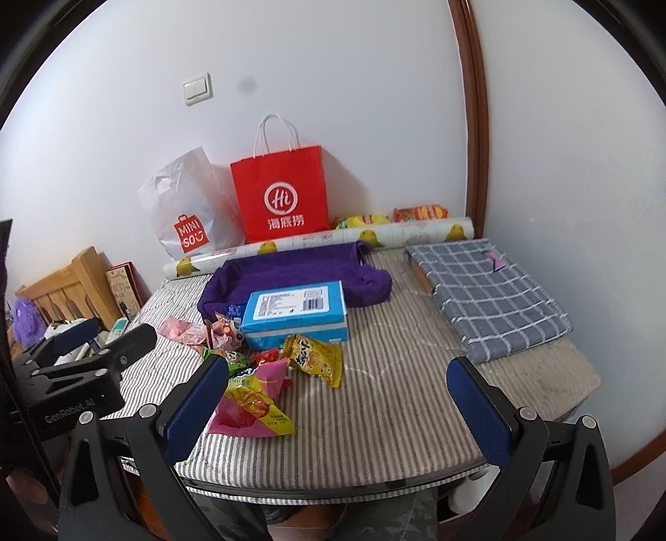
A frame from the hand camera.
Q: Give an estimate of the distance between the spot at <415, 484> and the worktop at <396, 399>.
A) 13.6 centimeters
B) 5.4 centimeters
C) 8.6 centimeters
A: A
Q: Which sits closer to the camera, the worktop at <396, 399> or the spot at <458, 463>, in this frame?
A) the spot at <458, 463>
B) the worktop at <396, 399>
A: A
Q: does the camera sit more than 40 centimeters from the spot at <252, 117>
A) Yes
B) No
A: A
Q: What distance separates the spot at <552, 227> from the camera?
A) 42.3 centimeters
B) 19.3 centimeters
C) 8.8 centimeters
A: A
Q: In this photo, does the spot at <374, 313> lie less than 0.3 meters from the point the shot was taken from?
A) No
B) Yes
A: A
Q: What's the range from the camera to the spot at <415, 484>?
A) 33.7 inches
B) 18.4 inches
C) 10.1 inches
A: C
